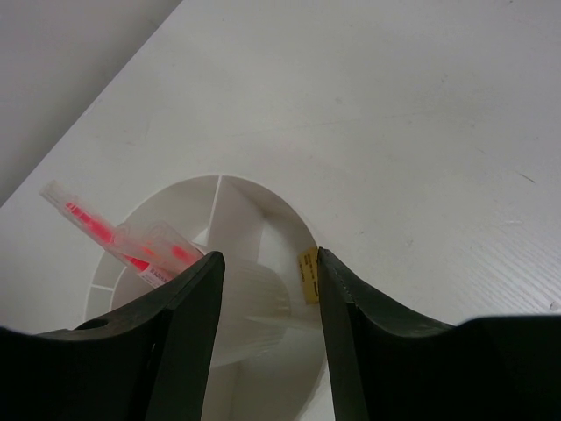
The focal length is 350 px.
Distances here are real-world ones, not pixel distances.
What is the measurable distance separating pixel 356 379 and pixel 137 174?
1.059 ft

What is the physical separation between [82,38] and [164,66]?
9.9cm

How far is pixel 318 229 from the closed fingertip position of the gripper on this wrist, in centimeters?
12.1

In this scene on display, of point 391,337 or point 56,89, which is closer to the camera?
point 391,337

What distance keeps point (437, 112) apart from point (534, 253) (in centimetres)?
11.7

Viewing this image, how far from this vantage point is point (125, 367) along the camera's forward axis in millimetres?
58

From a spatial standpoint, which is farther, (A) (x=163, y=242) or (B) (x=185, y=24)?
(B) (x=185, y=24)

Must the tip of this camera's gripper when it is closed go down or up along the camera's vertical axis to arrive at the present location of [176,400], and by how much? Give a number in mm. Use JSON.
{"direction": "down", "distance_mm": 27}

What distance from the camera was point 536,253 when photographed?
21.3cm

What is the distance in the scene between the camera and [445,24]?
276 millimetres

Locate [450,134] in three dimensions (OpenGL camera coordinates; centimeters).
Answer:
(12.3, 5.7, -25.1)

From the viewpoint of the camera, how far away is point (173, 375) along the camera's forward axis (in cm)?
8.2

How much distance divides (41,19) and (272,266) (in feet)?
1.124

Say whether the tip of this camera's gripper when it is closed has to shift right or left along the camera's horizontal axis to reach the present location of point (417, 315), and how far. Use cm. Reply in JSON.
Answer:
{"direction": "right", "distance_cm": 3.6}

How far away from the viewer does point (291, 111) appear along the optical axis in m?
0.303

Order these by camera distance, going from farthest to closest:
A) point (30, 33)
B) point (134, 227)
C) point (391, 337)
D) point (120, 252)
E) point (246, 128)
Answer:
1. point (30, 33)
2. point (246, 128)
3. point (134, 227)
4. point (120, 252)
5. point (391, 337)

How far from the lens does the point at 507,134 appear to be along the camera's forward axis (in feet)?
0.780

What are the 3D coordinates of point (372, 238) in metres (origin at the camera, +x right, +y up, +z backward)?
(0.065, -0.018, -0.250)

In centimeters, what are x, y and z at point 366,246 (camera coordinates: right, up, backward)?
(6.1, -2.5, -24.9)

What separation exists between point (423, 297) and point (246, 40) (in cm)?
28.6

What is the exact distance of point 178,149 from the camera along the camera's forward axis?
335mm

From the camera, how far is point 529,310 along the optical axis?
0.677 feet

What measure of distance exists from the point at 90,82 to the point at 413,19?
360 mm

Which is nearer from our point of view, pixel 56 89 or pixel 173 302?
pixel 173 302

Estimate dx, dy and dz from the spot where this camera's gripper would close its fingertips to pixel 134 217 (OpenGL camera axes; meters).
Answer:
(-0.083, 0.017, -0.057)

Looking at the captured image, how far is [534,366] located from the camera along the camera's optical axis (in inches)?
1.22

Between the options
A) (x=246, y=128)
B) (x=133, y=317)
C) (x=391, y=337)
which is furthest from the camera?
(x=246, y=128)
